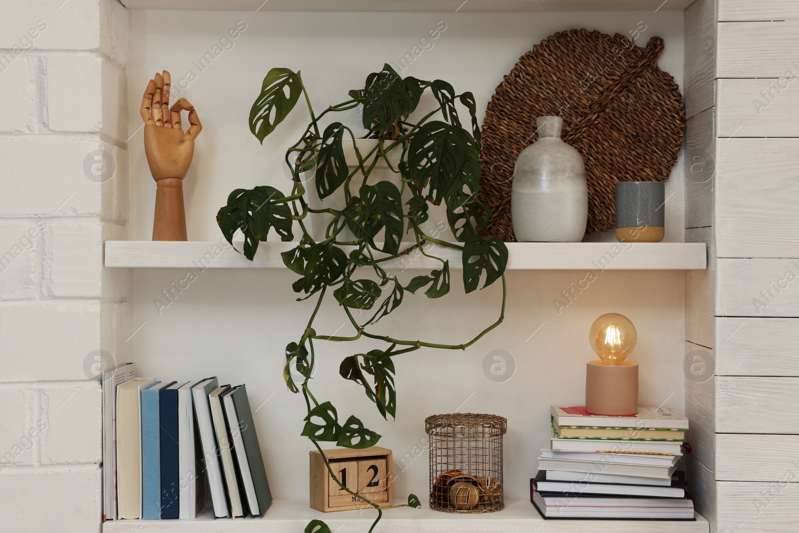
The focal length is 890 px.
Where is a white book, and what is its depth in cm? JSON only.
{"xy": [110, 433], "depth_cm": 131.4}
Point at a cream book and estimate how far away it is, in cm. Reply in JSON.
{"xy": [130, 446], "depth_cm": 131.7}
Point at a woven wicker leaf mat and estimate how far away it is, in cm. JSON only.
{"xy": [593, 118], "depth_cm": 141.5}
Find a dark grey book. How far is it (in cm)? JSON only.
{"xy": [247, 451], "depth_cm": 132.2}
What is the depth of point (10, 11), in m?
1.305
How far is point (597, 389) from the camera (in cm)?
134.5
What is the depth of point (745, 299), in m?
1.295
